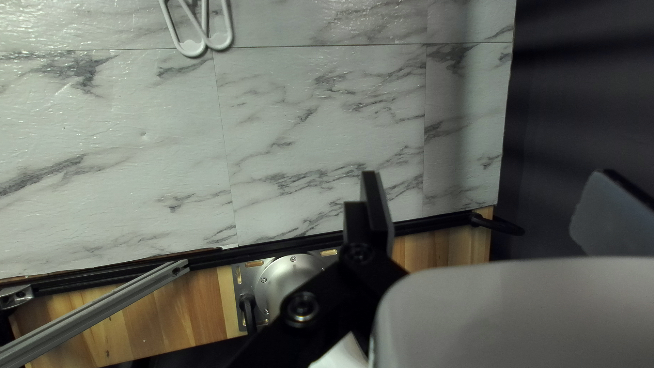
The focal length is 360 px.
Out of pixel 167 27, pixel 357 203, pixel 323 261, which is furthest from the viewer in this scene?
pixel 323 261

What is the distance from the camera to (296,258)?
56.2cm

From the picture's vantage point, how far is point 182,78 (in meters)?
0.466

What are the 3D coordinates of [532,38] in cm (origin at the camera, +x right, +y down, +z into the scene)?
(38.1, -28.0, 67.7)

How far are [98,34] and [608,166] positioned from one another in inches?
29.75

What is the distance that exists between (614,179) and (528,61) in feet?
2.213

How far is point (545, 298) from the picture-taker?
0.069 m

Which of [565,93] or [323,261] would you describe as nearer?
[323,261]

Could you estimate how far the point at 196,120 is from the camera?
0.484 metres

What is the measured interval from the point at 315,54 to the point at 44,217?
414 millimetres

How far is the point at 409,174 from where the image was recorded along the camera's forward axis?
60.2 cm

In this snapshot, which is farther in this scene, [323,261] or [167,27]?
[323,261]

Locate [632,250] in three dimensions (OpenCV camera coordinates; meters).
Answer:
(0.100, 0.020, 0.118)

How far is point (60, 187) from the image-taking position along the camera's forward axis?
0.457 metres

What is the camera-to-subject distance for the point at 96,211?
47.7 cm

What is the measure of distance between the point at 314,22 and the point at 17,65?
14.02 inches

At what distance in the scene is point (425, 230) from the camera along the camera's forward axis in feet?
2.065

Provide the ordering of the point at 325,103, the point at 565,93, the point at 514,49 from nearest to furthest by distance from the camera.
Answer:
the point at 325,103 → the point at 565,93 → the point at 514,49

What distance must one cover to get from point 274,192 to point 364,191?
425 millimetres

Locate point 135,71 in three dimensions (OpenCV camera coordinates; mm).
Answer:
(-239, -145, 448)

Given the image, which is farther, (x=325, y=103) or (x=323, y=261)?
(x=323, y=261)

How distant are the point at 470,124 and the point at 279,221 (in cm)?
35.8

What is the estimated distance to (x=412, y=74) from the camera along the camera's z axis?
1.830 ft
